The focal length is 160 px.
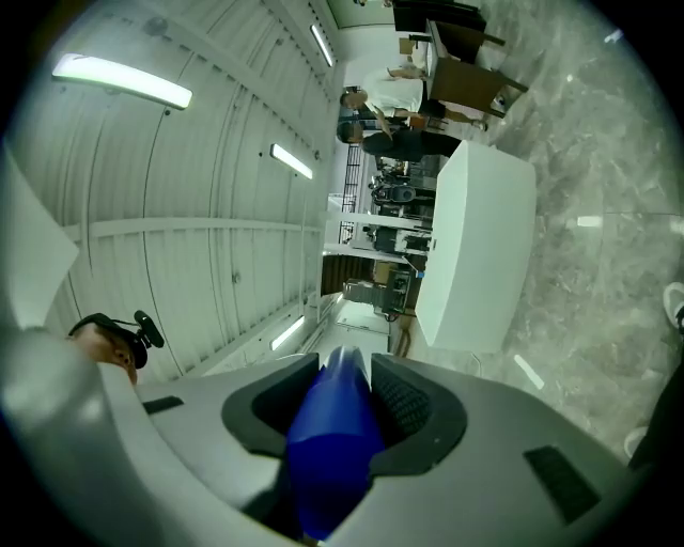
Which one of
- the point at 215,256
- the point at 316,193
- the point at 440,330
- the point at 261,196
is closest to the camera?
the point at 440,330

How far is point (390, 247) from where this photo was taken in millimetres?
3850

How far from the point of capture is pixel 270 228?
226.5cm

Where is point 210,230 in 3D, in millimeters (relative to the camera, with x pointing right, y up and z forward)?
(-1529, 510, 1474)

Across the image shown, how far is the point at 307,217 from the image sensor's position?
3.498 metres

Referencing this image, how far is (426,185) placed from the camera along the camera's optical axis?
10.648 ft

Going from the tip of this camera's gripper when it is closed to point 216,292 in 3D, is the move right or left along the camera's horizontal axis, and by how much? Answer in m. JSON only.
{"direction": "left", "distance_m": 1.590}

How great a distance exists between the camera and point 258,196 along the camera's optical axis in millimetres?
2057

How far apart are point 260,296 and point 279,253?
85.5cm

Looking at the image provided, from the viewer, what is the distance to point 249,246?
212.0 cm

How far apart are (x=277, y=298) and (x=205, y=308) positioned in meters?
1.493

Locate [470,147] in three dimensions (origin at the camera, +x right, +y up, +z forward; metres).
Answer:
(0.778, 0.795, 0.696)

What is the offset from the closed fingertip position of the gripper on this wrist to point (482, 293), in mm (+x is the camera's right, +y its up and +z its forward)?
(881, -61, 743)

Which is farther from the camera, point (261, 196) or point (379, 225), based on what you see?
point (379, 225)

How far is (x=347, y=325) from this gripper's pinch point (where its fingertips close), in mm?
5520

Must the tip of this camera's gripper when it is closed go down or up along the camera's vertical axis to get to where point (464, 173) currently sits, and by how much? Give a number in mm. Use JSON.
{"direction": "up", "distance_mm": 692}

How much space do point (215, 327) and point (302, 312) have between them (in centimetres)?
222.3

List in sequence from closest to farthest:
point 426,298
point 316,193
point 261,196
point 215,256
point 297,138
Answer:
point 426,298 < point 215,256 < point 261,196 < point 297,138 < point 316,193

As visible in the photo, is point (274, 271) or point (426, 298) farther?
point (274, 271)

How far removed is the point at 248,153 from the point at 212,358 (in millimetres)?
2729

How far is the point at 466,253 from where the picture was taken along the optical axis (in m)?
0.839

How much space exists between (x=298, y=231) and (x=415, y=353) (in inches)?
140.29

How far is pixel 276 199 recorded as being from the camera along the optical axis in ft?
8.083

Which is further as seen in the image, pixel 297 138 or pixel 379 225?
pixel 379 225

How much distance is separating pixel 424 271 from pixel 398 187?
77.39 inches

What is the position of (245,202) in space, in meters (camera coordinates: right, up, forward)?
(-1.353, 0.985, 1.867)

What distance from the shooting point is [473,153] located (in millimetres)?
698
